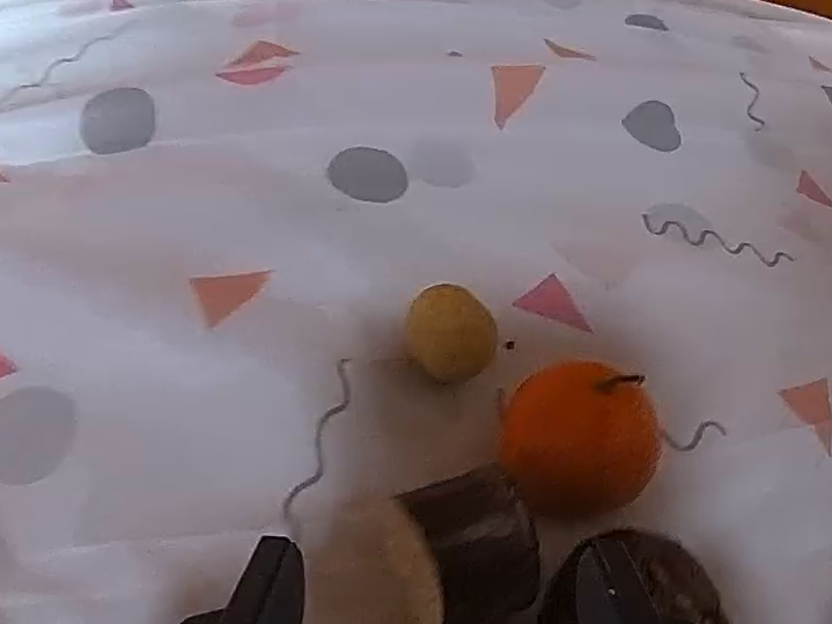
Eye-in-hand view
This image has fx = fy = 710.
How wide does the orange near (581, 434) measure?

Around 0.038 metres, I'd say.

